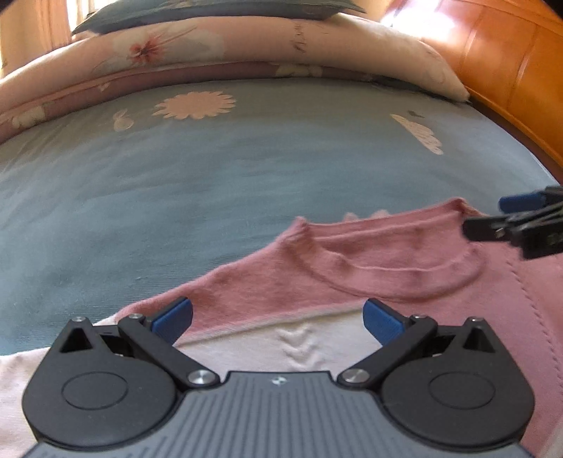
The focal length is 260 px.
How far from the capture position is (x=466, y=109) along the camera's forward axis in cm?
61.8

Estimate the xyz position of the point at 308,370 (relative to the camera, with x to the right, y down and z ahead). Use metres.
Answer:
(0.017, 0.081, 0.139)

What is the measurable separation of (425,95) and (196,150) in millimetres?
702

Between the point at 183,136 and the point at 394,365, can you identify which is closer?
the point at 394,365

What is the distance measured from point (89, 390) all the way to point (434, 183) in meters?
0.35

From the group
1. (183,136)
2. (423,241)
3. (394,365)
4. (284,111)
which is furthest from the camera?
(284,111)

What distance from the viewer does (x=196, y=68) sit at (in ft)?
1.57

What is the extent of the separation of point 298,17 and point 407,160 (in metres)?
0.47

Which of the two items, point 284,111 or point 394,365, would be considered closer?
point 394,365

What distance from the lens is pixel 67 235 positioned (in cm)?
19.0

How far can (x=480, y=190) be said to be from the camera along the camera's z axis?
0.939 ft

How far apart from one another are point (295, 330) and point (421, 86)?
2.562 feet

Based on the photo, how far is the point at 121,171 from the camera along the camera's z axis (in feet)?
0.85

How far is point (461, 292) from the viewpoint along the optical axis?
0.574ft

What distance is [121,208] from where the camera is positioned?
219mm

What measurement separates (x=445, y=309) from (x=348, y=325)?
83mm

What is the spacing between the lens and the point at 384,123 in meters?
0.39

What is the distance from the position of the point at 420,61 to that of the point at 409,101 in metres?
0.19

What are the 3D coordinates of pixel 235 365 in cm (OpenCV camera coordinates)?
(-2.6, 7.8, 13.8)

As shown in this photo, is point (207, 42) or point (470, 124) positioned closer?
point (207, 42)

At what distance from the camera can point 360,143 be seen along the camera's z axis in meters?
0.33

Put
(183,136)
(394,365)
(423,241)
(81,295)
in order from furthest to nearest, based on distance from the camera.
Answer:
1. (183,136)
2. (423,241)
3. (81,295)
4. (394,365)

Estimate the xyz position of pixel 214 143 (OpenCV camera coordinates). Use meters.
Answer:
(-0.082, -0.111, 0.306)
